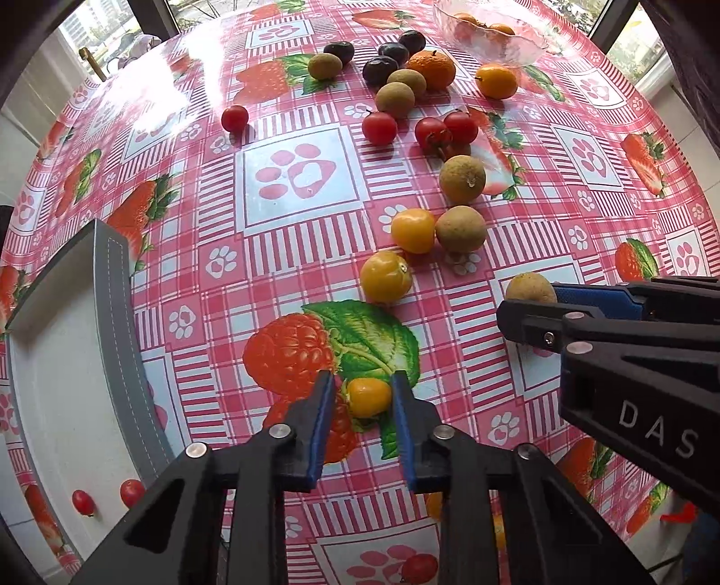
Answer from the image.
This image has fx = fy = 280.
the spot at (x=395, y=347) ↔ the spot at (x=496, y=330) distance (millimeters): 55
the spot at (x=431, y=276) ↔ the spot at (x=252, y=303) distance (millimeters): 93
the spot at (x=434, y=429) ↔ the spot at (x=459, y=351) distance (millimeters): 62
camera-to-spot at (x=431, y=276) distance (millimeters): 138
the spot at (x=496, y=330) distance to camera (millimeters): 133
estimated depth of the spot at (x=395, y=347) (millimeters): 131
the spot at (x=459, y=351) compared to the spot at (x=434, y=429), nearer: spot at (x=434, y=429)
